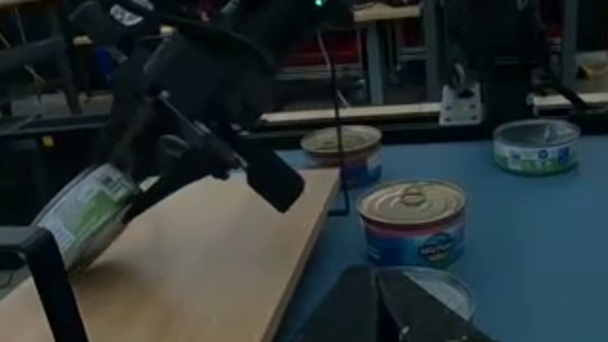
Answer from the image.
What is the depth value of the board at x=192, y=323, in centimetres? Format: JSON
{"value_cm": 35}

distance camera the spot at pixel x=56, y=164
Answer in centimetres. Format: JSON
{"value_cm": 243}

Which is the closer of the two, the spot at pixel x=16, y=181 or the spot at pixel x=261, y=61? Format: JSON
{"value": "spot at pixel x=261, y=61"}

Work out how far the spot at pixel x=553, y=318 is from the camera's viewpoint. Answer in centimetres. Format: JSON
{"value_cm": 38}

